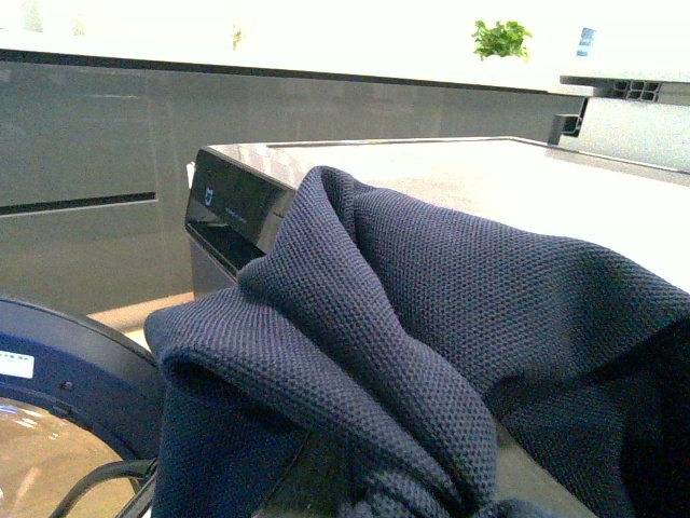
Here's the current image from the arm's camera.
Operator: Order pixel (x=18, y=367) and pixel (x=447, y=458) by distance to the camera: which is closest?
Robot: Pixel (x=447, y=458) is nearer.
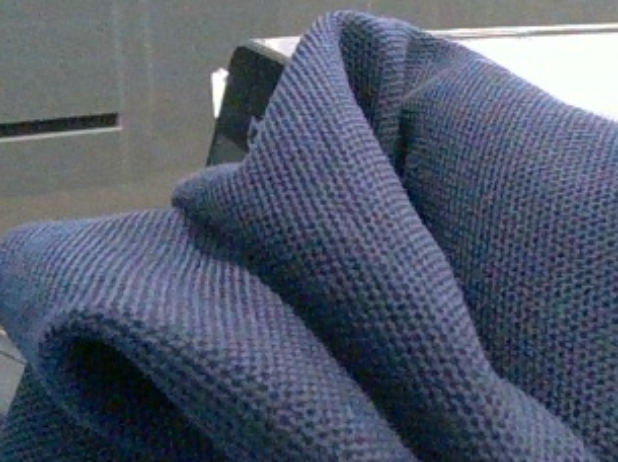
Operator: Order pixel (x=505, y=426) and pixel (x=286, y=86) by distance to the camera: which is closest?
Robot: Pixel (x=505, y=426) is nearer.
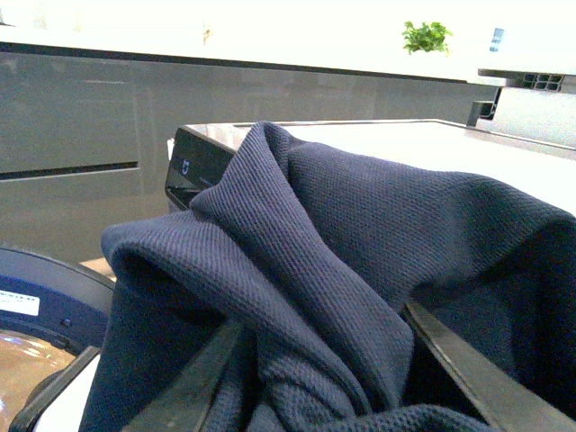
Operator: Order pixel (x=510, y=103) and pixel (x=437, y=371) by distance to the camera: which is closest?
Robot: Pixel (x=437, y=371) is nearer.
